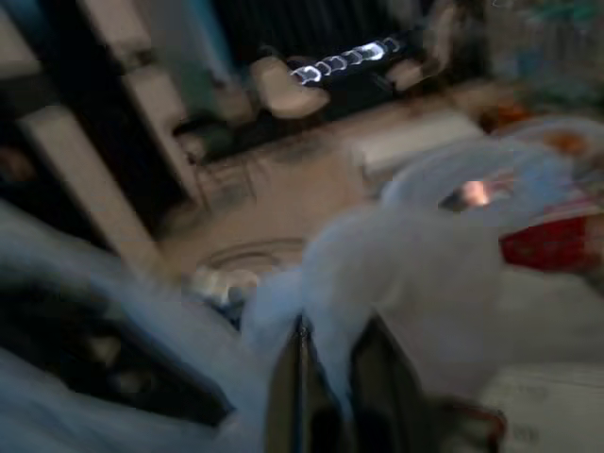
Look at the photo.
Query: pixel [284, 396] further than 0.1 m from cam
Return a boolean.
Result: false
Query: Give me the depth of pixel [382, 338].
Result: approx. 0.078 m
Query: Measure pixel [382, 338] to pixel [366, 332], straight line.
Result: approx. 0.004 m
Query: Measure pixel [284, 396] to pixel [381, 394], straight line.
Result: approx. 0.018 m
